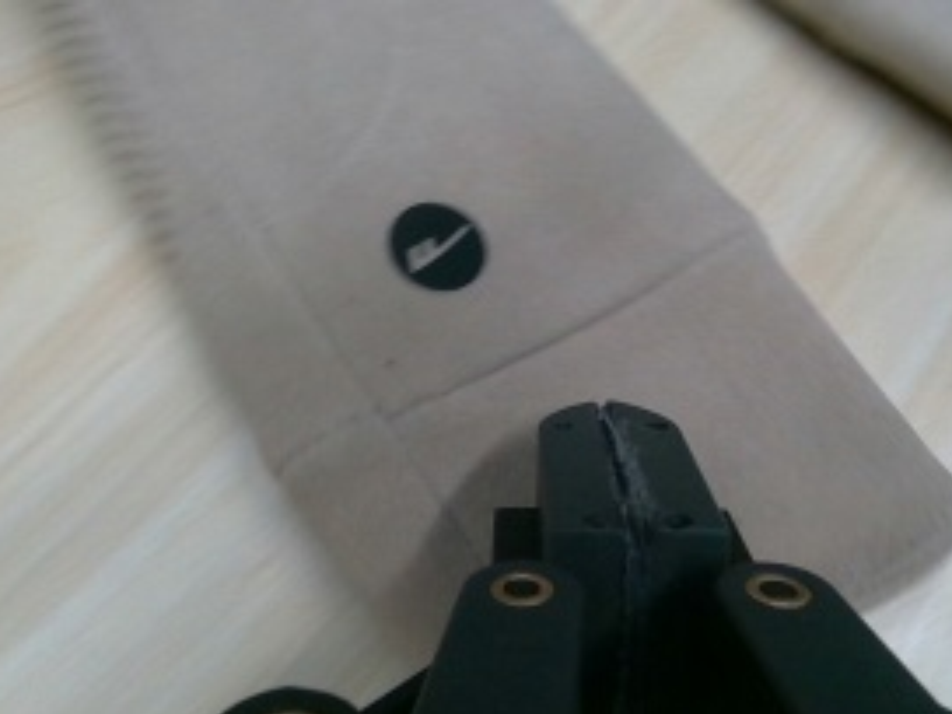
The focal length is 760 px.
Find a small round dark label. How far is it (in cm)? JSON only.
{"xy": [435, 236], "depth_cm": 12.2}
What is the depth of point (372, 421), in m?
0.104
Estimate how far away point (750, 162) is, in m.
0.151
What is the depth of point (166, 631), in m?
0.106
